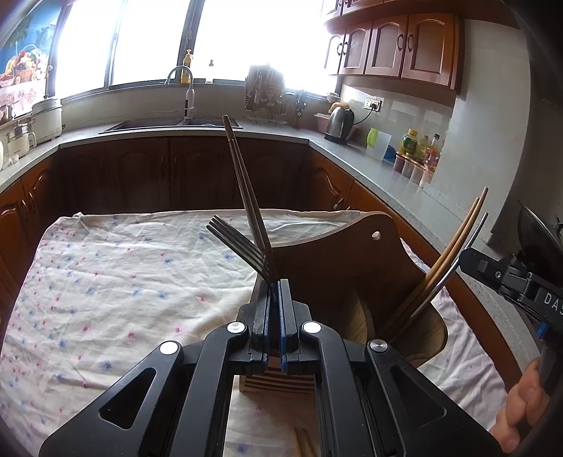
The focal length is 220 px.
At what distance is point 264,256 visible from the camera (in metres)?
0.124

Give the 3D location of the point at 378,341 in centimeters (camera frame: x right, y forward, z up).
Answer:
(4.1, 6.8, -4.2)

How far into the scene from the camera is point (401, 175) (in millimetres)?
868

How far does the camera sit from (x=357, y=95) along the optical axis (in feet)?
4.581

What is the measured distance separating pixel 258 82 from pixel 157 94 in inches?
28.24

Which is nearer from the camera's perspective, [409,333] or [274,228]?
[409,333]

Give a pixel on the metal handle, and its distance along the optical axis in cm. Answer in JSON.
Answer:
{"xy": [450, 272], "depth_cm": 12.6}

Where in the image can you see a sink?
(169, 125)

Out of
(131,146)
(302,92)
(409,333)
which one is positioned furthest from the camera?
(302,92)

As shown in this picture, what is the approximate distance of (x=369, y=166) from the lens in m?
0.841

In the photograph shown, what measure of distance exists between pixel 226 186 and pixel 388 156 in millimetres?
961

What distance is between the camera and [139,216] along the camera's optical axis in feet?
1.171

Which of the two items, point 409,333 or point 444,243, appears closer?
point 409,333

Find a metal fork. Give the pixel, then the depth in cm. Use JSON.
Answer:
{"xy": [239, 248], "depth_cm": 11.7}

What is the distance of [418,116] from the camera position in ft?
2.921

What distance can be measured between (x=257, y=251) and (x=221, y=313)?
0.532 feet

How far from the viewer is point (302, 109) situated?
4.272 feet

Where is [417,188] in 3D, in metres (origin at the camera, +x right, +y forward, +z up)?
(0.601, 0.734, 0.173)

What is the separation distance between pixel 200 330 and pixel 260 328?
0.582 ft

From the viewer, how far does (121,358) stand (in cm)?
16.5

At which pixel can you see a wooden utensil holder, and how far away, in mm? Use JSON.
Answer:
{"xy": [337, 266], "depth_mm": 146}

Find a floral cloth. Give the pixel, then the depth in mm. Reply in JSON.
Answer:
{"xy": [123, 281], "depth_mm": 250}
